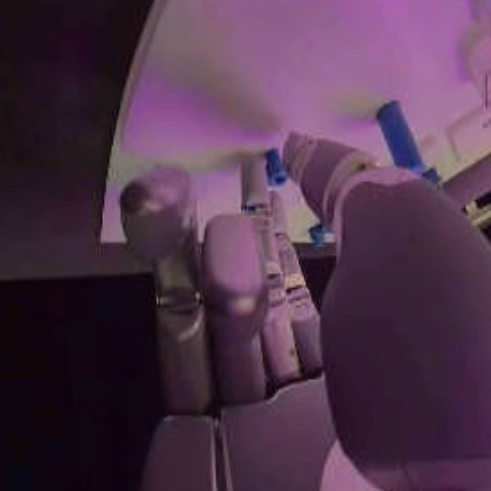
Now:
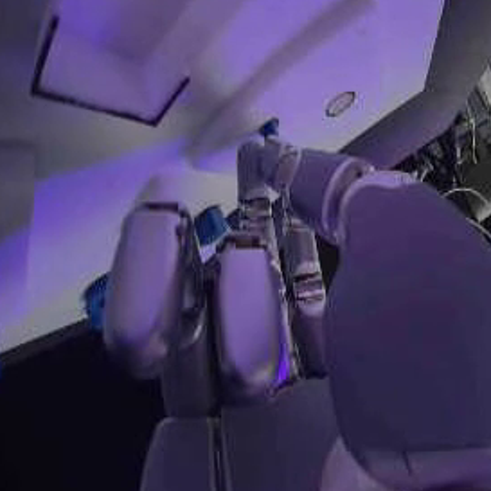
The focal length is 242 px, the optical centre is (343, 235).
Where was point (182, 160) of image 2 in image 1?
[451, 128]
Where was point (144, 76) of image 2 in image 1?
out of view
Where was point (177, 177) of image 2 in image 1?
[442, 137]
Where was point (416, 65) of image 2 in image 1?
out of view
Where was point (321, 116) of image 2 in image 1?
out of view
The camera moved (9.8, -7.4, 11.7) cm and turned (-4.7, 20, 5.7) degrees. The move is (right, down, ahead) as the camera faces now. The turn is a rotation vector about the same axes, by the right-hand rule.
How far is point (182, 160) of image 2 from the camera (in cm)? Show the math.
Match in image 1: (451, 128)
Lens distortion: too large to triangulate
Depth by eye ≈ 10.4 cm
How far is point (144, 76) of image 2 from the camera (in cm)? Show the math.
Match in image 1: out of view, so can't triangulate
Depth by eye ≈ 4.5 cm
